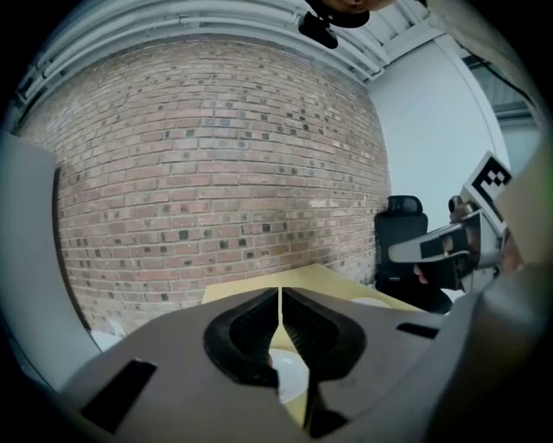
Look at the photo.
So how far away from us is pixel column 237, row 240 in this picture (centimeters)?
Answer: 58.8
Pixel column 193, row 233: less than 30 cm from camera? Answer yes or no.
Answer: no
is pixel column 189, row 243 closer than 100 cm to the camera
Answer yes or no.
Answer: yes
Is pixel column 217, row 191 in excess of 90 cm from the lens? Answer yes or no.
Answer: no
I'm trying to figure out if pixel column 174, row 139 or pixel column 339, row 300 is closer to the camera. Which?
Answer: pixel column 339, row 300
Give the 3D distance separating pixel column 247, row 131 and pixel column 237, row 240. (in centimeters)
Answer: 54.3
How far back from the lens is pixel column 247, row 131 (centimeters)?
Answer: 56.8
